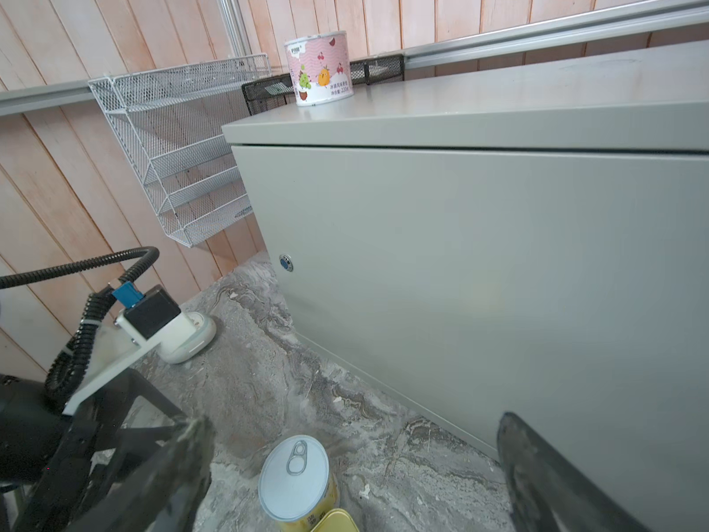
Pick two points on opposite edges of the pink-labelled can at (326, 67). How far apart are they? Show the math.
Actual size ≈ 6.9 cm
Edges: (290, 74), (349, 64)
Apparent size = √((349 - 290)² + (74 - 64)²) = 60 px
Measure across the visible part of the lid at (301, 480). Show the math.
Actual size ≈ 7.4 cm
Edges: (261, 469), (326, 487)
Apparent size = √((326 - 261)² + (487 - 469)²) = 67 px
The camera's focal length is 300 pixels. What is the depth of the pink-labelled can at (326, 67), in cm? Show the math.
Depth = focal length × actual size / apparent size = 300 × 6.9 / 60 = 34.5 cm
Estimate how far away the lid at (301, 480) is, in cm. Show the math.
Depth = focal length × actual size / apparent size = 300 × 7.4 / 67 = 33.1 cm
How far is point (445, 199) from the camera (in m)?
0.221
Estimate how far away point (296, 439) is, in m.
0.339
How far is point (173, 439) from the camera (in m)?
0.080
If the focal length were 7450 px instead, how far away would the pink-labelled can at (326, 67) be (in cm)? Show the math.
Depth = focal length × actual size / apparent size = 7450 × 6.9 / 60 = 856.8 cm
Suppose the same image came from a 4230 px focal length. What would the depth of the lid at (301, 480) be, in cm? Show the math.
Depth = focal length × actual size / apparent size = 4230 × 7.4 / 67 = 467.2 cm
